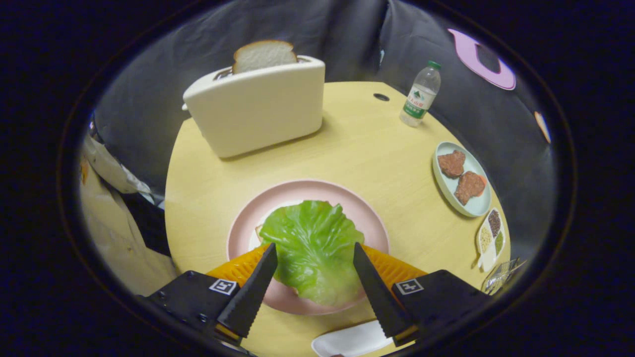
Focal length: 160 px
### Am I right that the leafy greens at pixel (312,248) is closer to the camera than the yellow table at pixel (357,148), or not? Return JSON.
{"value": true}

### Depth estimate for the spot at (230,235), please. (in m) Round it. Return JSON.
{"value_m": 0.16}

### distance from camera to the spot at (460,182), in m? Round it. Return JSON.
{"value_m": 0.25}

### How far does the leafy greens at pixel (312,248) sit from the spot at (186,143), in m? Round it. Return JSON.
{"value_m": 0.39}

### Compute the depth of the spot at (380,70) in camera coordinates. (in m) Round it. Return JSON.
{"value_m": 0.51}

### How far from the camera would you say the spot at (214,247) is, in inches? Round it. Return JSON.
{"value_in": 7}

